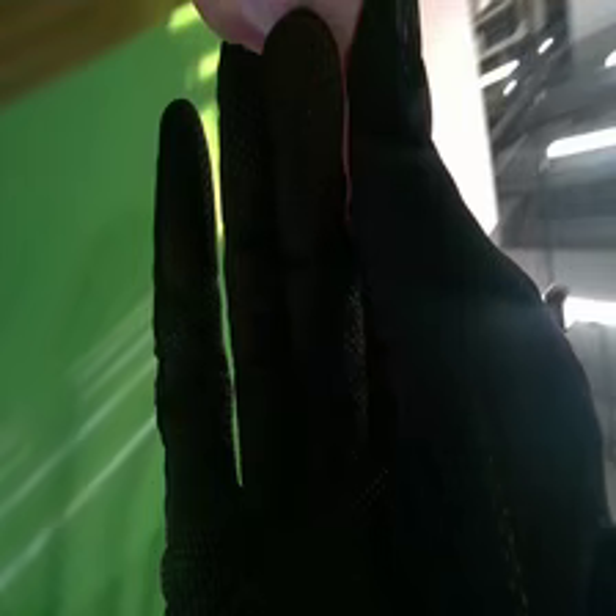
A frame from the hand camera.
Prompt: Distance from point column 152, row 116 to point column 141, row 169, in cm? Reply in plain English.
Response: Point column 141, row 169 and point column 152, row 116 sit about 3.8 cm from each other.

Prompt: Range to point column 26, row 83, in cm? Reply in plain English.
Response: The range from the camera to point column 26, row 83 is 27.4 cm.

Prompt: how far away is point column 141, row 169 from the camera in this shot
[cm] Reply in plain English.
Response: The z-distance from the camera to point column 141, row 169 is 37.0 cm.

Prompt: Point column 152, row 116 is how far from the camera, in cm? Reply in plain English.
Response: Point column 152, row 116 has a depth from the camera of 36.3 cm.

